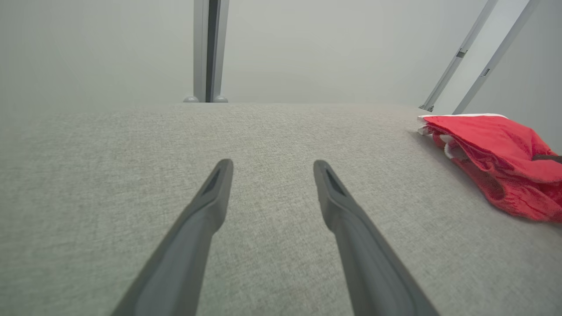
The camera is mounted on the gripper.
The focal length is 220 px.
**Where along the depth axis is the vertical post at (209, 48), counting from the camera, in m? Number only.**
0.508

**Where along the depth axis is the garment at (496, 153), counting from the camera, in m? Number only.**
0.212

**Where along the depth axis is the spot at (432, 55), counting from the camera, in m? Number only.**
0.843

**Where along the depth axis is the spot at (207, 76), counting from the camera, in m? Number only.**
0.551

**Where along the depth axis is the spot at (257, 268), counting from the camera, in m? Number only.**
0.109

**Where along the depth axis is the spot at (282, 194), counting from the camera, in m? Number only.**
0.154

